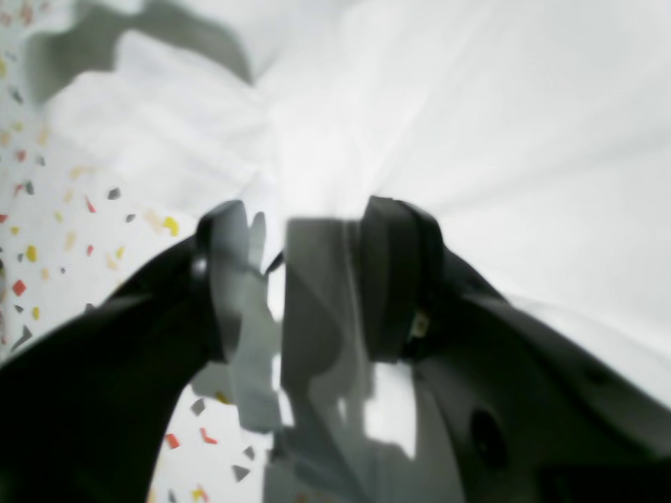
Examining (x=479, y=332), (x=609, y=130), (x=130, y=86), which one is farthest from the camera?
(x=130, y=86)

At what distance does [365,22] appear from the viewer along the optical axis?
6.97 inches

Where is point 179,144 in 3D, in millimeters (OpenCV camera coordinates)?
(-88, -60, 211)

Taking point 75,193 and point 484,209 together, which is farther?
point 75,193

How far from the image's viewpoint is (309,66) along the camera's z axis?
7.40 inches

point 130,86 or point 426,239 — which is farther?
point 130,86

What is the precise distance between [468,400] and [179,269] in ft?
0.22

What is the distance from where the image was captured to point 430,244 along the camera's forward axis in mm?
83

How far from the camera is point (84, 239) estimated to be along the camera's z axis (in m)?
0.23

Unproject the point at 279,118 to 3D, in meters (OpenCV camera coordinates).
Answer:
(-0.029, -0.068, 0.194)

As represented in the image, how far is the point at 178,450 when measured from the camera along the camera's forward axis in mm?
202

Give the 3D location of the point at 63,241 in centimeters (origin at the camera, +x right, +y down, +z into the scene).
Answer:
(-18.1, -0.7, 24.2)

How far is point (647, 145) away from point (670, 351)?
68 millimetres

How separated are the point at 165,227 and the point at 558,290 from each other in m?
0.19

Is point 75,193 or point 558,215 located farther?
point 75,193

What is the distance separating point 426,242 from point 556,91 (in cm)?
10.4

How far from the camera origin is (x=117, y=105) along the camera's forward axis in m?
0.22

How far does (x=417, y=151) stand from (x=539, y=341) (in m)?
0.11

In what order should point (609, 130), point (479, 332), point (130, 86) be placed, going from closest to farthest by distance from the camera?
point (479, 332) < point (609, 130) < point (130, 86)

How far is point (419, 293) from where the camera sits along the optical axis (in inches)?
3.23

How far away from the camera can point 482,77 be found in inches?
6.12

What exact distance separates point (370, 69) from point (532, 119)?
7.3 cm

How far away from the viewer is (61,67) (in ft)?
0.79
